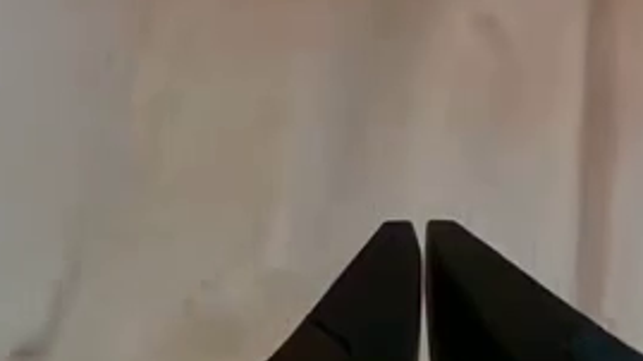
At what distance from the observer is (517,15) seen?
237mm

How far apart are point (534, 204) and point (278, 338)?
3.21 inches

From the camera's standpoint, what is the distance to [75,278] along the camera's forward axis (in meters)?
0.19

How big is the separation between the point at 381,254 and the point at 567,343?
0.094 feet

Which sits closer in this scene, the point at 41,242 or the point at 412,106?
the point at 41,242

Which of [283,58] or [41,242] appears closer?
[41,242]

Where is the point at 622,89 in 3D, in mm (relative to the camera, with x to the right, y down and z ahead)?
(94, -28, 237)

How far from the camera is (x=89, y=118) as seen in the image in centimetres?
20.4

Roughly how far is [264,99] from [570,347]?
0.15m

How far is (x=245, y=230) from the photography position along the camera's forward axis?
0.669 ft

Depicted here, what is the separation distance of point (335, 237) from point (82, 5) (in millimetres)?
93

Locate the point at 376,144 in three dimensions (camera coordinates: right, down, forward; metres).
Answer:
(0.016, -0.010, 0.217)

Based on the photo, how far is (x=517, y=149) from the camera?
225 millimetres

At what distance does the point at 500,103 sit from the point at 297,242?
0.07 metres

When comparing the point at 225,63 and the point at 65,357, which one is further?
the point at 225,63

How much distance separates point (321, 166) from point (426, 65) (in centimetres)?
4.5

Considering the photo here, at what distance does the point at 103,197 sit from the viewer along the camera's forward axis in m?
0.20

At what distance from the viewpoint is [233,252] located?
0.662 feet

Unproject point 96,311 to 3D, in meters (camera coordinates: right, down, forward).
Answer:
(-0.054, 0.031, 0.192)

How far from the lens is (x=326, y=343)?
0.07 metres

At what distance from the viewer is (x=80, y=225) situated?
0.20 metres
